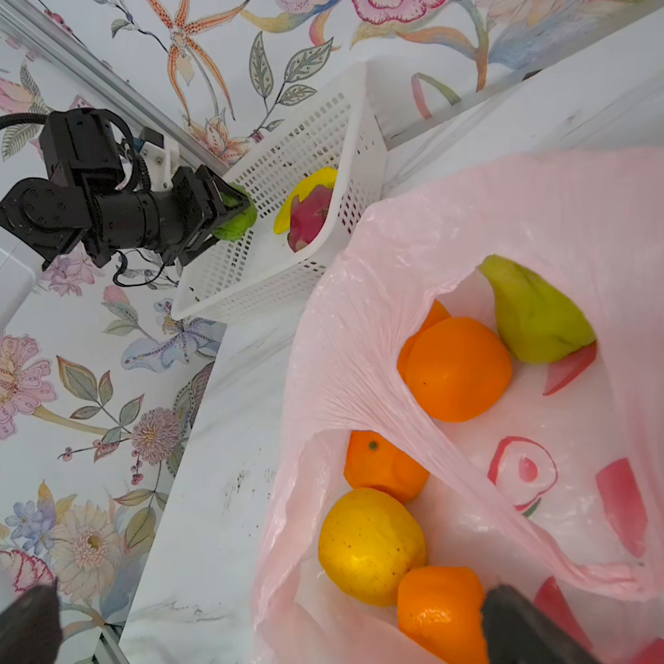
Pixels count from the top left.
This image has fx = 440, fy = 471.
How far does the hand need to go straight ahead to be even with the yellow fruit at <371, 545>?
162 mm.
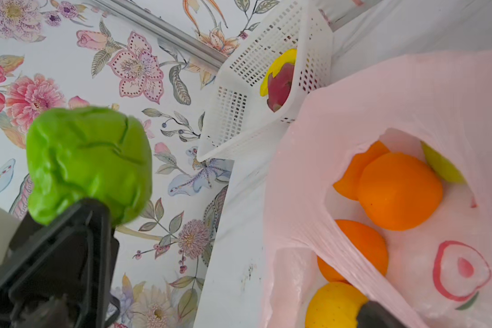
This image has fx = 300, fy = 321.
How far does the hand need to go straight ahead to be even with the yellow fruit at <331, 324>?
133 mm.
